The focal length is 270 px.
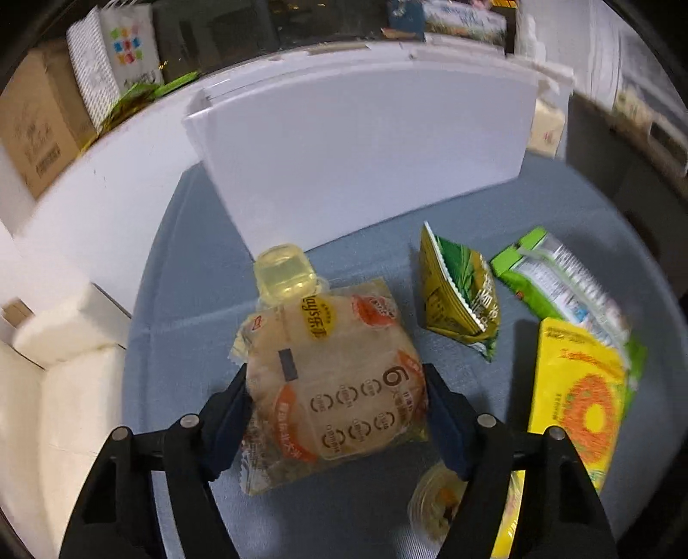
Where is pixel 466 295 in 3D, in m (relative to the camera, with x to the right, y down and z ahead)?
(0.062, -0.001, 0.119)

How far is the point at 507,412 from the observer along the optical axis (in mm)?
112

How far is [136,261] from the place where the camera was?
44.8 centimetres

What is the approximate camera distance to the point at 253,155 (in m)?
0.12

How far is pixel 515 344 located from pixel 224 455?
0.518 feet

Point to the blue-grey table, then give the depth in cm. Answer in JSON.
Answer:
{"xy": [206, 280], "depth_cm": 18.8}

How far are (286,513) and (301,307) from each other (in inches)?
4.19

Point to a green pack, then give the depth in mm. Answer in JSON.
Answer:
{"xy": [554, 280], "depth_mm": 133}

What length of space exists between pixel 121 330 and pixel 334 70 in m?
0.75

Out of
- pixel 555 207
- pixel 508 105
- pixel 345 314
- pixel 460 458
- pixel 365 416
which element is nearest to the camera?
pixel 460 458

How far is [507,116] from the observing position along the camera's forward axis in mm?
151

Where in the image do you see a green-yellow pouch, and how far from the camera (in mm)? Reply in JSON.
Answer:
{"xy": [460, 301], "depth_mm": 114}

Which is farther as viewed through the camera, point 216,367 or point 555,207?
point 555,207

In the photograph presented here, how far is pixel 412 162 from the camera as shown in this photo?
0.16 m

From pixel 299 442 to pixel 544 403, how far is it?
112mm

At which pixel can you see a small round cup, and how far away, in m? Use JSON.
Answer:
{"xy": [434, 503], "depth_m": 0.073}

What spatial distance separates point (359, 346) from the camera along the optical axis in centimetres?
10.8

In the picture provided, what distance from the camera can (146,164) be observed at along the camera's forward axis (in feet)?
1.00

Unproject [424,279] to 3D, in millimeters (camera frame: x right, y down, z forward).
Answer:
(46, -10, 138)

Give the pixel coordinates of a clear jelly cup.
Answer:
(286,273)

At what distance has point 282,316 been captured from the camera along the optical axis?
0.12 metres

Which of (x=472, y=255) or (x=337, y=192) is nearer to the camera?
(x=472, y=255)

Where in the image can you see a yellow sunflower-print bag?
(576, 400)
